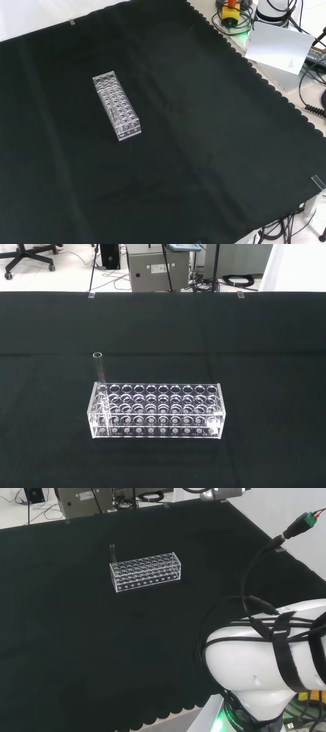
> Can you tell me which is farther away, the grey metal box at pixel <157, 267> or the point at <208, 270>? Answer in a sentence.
Comparing the point at <208, 270> and the grey metal box at pixel <157, 267>, the more distant object is the point at <208, 270>.
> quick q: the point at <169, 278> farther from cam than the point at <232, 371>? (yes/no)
Yes
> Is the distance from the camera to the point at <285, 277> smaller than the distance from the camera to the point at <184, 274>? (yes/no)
Yes
